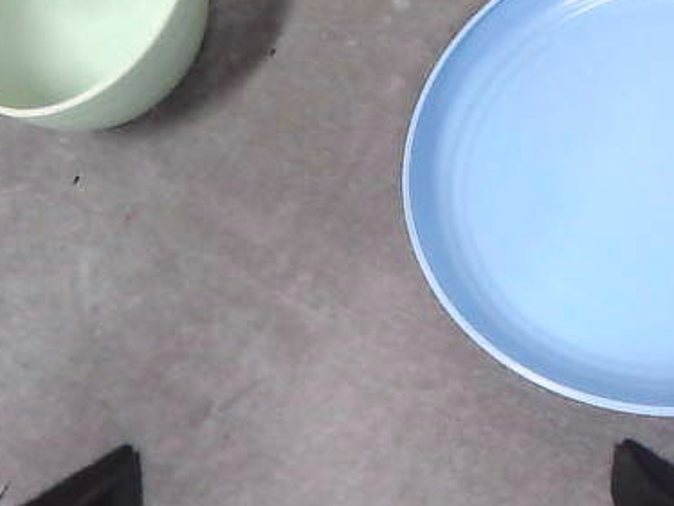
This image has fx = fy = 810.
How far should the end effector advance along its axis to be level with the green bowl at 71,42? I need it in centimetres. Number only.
34.3
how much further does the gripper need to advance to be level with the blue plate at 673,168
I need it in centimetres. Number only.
21.4
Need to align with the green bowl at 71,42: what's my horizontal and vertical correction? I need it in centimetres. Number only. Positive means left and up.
[16.2, 3.1]
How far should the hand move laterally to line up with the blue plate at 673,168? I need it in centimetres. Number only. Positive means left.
-11.8
